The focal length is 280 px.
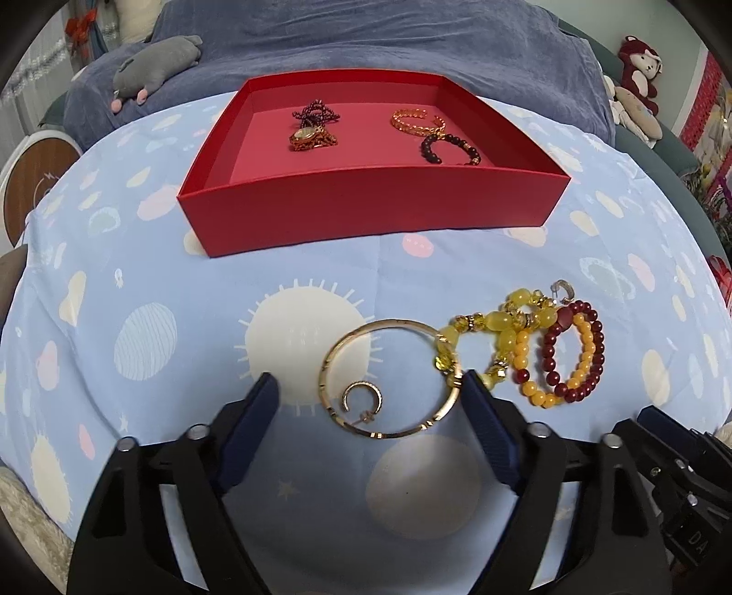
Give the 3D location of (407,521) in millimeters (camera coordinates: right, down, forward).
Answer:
(17, 93, 88)

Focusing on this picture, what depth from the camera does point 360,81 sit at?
0.264 metres

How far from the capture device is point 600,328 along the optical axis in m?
0.135

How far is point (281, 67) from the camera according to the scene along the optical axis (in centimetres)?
60.8

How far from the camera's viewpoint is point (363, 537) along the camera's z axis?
84 millimetres

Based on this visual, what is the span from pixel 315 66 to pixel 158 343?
865 mm

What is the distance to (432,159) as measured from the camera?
21.6 centimetres

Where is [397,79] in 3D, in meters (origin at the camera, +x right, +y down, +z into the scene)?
(0.037, -0.265, 0.268)

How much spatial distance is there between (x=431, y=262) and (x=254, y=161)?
17.1 cm

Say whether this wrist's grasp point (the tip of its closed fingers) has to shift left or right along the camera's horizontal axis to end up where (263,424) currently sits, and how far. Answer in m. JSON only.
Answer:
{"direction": "left", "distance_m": 0.039}

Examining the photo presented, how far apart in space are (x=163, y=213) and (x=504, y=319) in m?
0.248

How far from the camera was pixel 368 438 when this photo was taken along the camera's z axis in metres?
0.108

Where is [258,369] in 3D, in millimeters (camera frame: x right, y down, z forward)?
(-50, 33, 121)

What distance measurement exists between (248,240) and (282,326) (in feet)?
0.179

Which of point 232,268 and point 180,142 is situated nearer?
point 232,268

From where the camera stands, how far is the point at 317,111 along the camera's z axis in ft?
0.866

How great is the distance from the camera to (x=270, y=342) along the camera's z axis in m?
0.128

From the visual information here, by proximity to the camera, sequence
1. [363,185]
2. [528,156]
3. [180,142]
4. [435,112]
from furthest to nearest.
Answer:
[435,112], [180,142], [528,156], [363,185]

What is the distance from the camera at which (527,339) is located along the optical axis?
131 millimetres

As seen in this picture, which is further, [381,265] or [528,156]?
[528,156]

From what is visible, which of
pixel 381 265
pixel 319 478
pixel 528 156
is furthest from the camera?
pixel 528 156

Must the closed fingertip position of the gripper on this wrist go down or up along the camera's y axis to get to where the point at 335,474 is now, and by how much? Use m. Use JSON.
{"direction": "down", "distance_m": 0.038}

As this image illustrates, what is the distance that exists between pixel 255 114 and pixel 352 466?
35.5 centimetres

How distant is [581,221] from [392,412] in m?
0.241

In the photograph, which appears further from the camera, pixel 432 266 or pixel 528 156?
pixel 528 156

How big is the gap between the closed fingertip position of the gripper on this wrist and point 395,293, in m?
0.043

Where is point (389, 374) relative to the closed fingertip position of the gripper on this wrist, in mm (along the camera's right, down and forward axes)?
(10, 0, -6)
